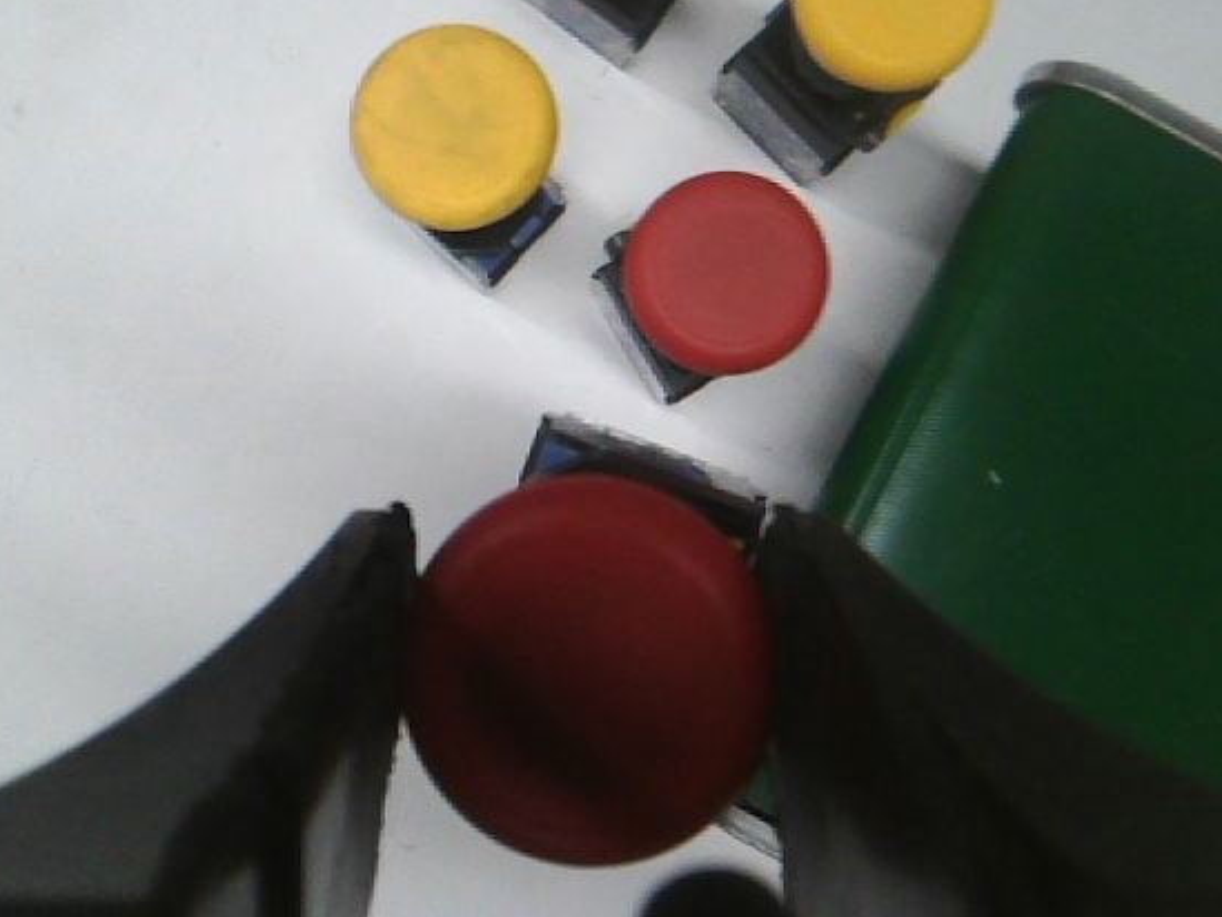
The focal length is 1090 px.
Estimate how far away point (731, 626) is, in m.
0.112
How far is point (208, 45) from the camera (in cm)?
27.3
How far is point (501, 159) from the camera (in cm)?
19.9
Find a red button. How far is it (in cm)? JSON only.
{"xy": [593, 651], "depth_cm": 11.2}
